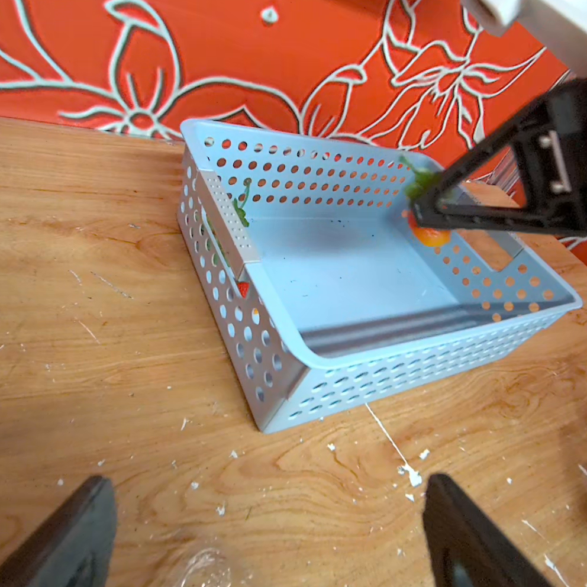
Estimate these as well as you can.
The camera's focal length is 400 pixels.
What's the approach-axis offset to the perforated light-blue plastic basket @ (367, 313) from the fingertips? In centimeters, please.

22.7 centimeters.

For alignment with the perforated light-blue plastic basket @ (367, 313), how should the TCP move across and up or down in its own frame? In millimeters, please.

Right: 84 millimeters, down: 100 millimeters.

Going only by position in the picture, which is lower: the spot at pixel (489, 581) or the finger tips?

The spot at pixel (489, 581).

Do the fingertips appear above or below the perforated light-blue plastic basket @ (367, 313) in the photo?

Below.

